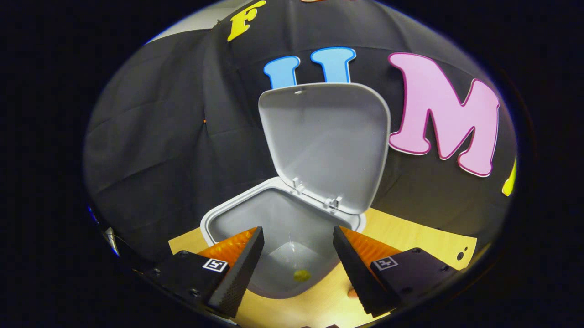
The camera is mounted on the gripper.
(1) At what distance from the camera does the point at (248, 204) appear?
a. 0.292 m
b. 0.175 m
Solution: a.
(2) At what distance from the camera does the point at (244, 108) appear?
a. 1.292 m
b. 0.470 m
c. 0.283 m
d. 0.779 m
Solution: b.
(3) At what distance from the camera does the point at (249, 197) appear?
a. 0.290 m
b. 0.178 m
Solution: a.
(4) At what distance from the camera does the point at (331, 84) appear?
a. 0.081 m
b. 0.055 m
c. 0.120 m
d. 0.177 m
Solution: c.
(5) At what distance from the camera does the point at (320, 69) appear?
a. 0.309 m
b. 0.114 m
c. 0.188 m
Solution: a.
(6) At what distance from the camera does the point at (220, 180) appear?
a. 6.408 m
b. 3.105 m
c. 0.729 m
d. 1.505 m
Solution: c.
